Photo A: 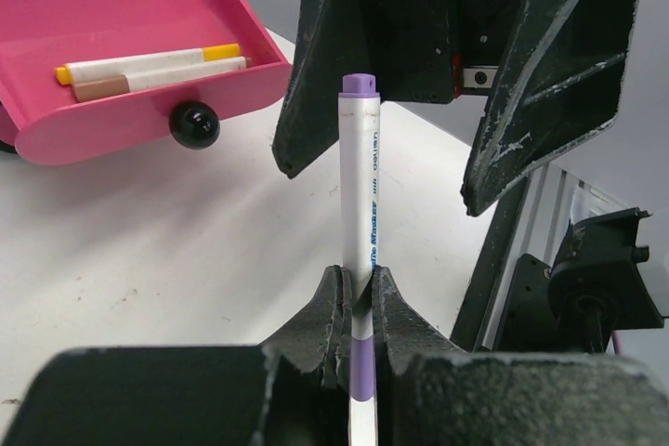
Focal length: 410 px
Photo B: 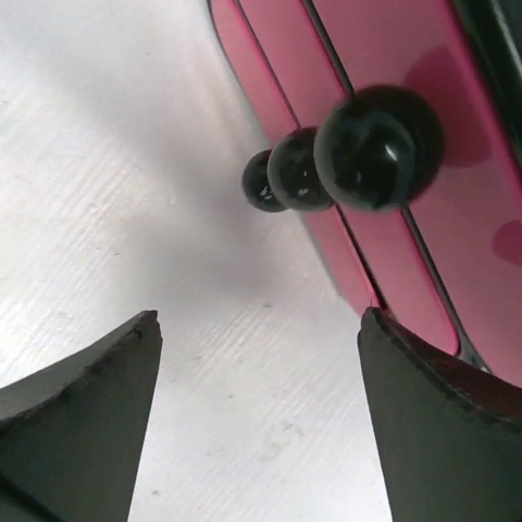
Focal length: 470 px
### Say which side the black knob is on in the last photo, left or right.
right

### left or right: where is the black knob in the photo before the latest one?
left

